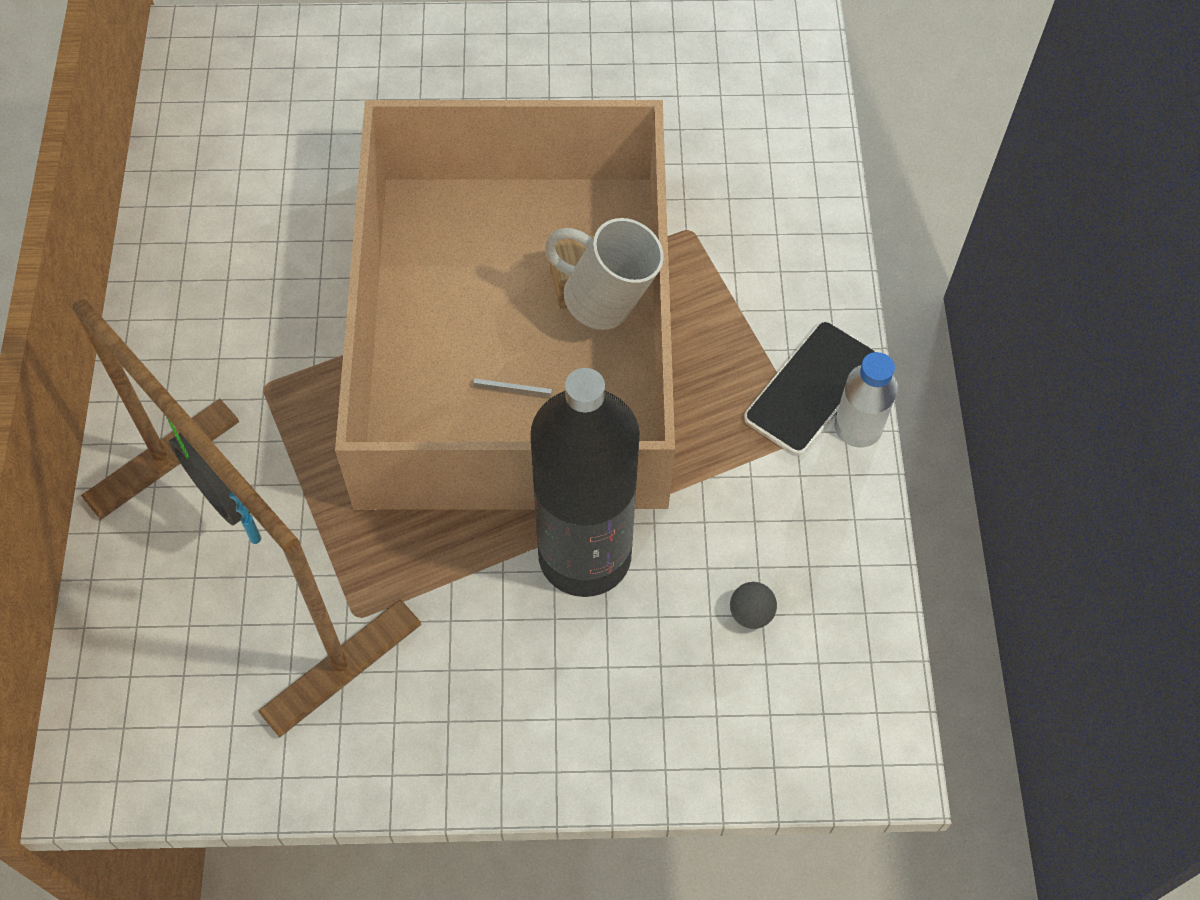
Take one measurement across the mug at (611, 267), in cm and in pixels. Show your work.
Actual size ≈ 10.1 cm
Opposite edges: (564, 287), (661, 248)
Size in pixels = √((661 − 564)² + (287 − 248)²) = 105 px
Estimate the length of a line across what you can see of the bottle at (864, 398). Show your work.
Actual size ≈ 4.7 cm
Opposite edges: (843, 391), (891, 407)
Size in pixels = √((891 − 843)² + (407 − 391)²) = 51 px
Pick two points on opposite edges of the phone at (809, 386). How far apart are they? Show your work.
Actual size ≈ 6.8 cm
Opposite edges: (784, 366), (837, 408)
Size in pixels = √((837 − 784)² + (408 − 366)²) = 68 px
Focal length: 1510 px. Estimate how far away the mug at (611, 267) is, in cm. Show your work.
Distance = focal length × actual size ÷ size in pixels = 1510 × 10.1 ÷ 105 = 145.2 cm
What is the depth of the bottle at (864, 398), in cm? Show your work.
Distance = focal length × actual size ÷ size in pixels = 1510 × 4.7 ÷ 51 = 139.2 cm
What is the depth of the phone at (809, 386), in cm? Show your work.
Distance = focal length × actual size ÷ size in pixels = 1510 × 6.8 ÷ 68 = 151.0 cm
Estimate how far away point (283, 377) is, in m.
1.507
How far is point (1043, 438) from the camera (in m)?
1.855
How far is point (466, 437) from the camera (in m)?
1.473
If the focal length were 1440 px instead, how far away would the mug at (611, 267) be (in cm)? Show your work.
Distance = focal length × actual size ÷ size in pixels = 1440 × 10.1 ÷ 105 = 138.5 cm
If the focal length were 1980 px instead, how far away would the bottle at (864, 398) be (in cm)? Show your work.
Distance = focal length × actual size ÷ size in pixels = 1980 × 4.7 ÷ 51 = 182.5 cm
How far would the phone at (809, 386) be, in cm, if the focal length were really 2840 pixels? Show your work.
Distance = focal length × actual size ÷ size in pixels = 2840 × 6.8 ÷ 68 = 284.0 cm
